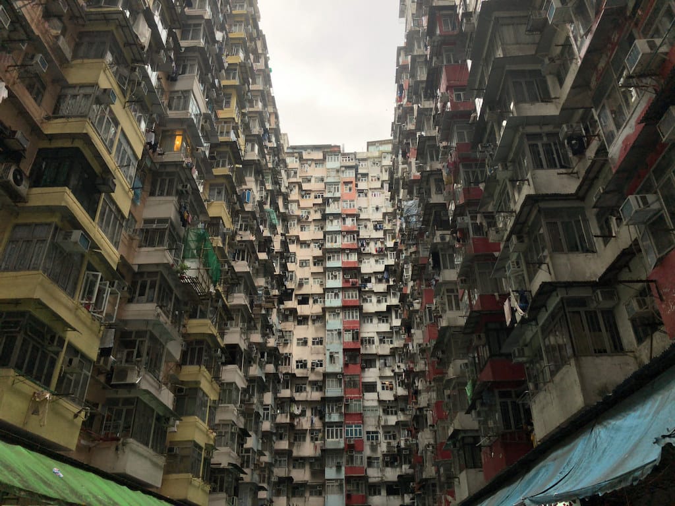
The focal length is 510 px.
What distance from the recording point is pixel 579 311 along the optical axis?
15281 mm

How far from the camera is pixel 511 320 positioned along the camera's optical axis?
18781 millimetres

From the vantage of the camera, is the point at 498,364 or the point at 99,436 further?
the point at 498,364

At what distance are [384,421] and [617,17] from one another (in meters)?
45.2

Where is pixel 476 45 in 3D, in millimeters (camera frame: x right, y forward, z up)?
(5971, 21953, 8907)

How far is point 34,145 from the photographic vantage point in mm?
15297

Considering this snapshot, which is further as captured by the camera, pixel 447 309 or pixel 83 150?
pixel 447 309

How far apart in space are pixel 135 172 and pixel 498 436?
59.2 feet

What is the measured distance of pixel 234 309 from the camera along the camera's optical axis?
32656 millimetres

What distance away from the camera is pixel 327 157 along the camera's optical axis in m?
70.3

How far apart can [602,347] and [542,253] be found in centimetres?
366

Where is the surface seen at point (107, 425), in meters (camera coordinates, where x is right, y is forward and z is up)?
(-8.22, 18.28, -6.15)

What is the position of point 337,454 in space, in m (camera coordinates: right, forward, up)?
(0.03, 48.91, -19.21)

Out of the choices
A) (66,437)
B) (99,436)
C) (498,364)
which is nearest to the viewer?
(66,437)

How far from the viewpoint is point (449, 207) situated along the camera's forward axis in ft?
96.9

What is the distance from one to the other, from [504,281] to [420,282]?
15766 millimetres

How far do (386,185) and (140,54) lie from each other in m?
51.8

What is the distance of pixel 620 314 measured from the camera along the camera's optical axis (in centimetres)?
1455

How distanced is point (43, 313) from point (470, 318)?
58.1 ft

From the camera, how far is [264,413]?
43125 millimetres

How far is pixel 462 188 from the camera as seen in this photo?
2712 cm

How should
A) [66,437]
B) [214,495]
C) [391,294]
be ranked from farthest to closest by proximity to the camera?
[391,294] > [214,495] > [66,437]

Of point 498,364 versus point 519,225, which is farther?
point 498,364
